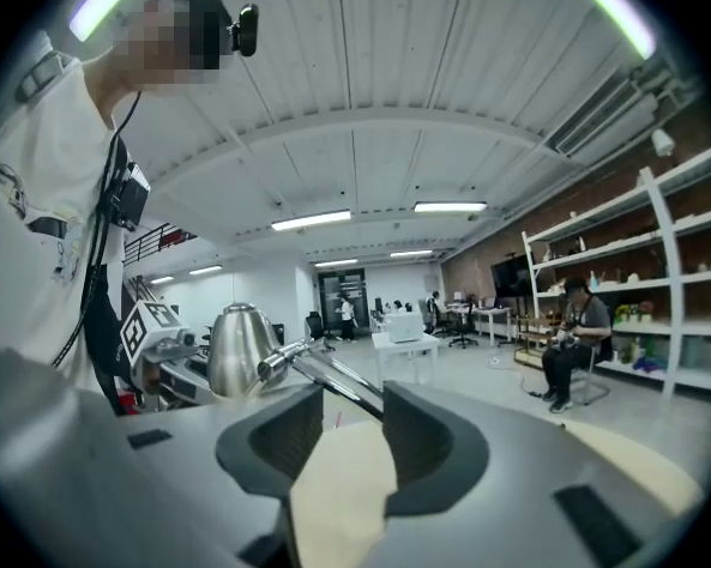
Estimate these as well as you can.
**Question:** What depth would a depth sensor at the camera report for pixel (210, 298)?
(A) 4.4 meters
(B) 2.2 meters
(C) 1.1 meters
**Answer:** (A)

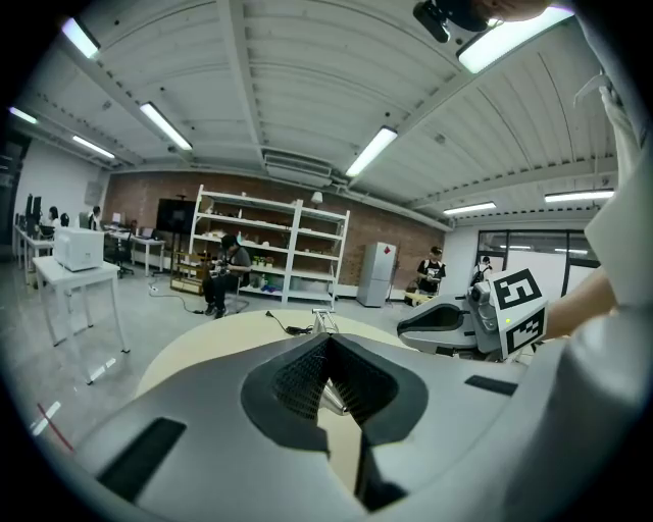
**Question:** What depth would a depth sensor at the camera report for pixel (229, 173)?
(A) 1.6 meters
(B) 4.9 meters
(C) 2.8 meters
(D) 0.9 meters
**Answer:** (C)

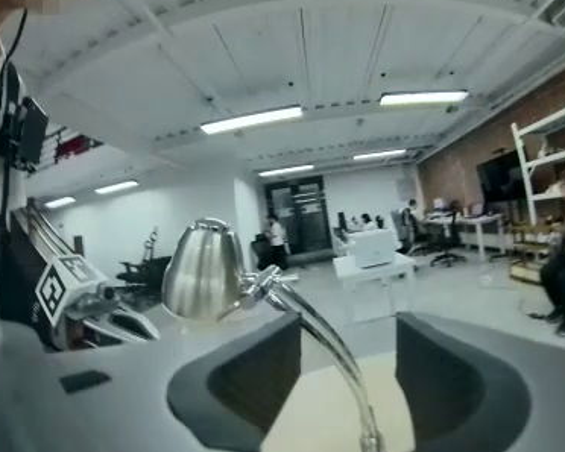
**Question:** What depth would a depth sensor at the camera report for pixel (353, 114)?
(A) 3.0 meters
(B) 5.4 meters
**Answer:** (A)

